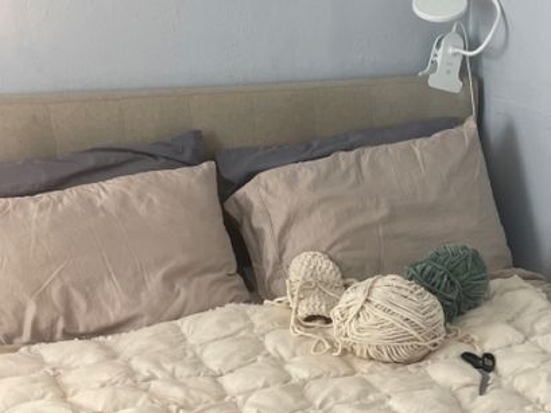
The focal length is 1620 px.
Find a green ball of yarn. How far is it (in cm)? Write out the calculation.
Location: (453, 277)
Endpoints: (414, 261), (485, 295)
Apparent size = √((485 − 414)² + (295 − 261)²) = 79 px
True size ≈ 16.7 cm
Depth = focal length × true size ÷ apparent size = 1620 × 16.7 ÷ 79 = 342.5 cm
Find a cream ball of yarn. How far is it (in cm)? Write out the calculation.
Location: (388, 320)
Endpoints: (332, 315), (443, 324)
Apparent size = √((443 − 332)² + (324 − 315)²) = 111 px
True size ≈ 22.6 cm
Depth = focal length × true size ÷ apparent size = 1620 × 22.6 ÷ 111 = 329.8 cm
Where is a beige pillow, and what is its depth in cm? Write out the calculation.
Location: (372, 209)
Endpoints: (240, 228), (491, 190)
Apparent size = √((491 − 240)² + (228 − 190)²) = 254 px
True size ≈ 56.2 cm
Depth = focal length × true size ÷ apparent size = 1620 × 56.2 ÷ 254 = 358.4 cm
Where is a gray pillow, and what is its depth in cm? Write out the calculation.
Location: (314, 149)
Endpoints: (220, 171), (462, 120)
Apparent size = √((462 − 220)² + (171 − 120)²) = 247 px
True size ≈ 56.1 cm
Depth = focal length × true size ÷ apparent size = 1620 × 56.1 ÷ 247 = 367.9 cm
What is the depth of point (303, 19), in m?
3.79
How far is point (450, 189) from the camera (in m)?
3.67
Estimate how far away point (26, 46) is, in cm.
355.0
